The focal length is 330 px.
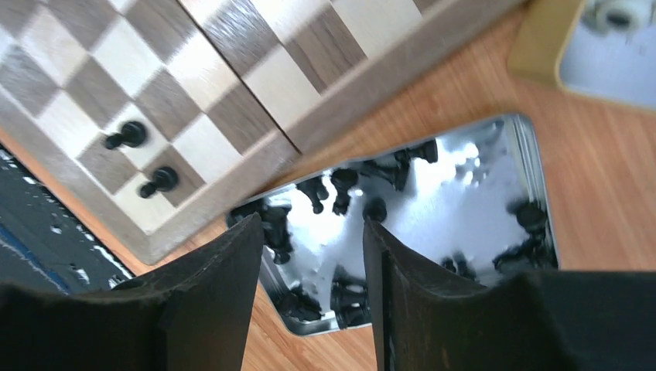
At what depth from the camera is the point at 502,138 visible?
188 mm

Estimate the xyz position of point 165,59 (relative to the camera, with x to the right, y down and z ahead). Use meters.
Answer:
(-0.083, -0.065, 0.172)

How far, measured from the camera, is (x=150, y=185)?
0.601 feet

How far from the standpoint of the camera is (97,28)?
0.171m

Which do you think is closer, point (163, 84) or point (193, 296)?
point (193, 296)

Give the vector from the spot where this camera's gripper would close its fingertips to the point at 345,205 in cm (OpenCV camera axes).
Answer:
(1.9, -0.4, 6.2)

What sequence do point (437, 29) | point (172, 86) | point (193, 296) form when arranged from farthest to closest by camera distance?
point (172, 86) > point (437, 29) > point (193, 296)

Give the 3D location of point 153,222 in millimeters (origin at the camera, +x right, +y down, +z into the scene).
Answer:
(-112, 26, 215)

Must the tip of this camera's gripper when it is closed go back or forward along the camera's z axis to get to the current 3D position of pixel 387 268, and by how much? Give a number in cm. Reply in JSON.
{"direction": "back", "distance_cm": 6.2}

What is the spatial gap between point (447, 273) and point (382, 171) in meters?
0.117

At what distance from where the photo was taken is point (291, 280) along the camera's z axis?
248 mm

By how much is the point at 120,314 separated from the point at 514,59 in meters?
0.187

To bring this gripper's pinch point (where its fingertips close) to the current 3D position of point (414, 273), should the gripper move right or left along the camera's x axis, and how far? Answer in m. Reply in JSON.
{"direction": "right", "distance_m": 0.028}

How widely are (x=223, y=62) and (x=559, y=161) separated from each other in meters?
0.196

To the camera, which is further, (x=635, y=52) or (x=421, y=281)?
(x=635, y=52)

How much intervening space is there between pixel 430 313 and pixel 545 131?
7.06 inches

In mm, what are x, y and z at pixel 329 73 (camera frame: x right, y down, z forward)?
(3, -54, 164)

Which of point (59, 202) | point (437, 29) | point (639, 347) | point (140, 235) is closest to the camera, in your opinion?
point (639, 347)

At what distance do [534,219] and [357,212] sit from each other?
0.105m

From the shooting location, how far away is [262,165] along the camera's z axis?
7.41 inches

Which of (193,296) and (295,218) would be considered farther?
(295,218)

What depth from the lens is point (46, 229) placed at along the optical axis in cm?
26.3

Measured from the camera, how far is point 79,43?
175 mm

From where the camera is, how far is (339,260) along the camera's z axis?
23.6 cm

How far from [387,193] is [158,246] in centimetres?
15.7

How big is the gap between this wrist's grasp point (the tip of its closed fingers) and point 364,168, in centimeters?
6.4

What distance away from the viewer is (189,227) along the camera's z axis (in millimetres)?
212
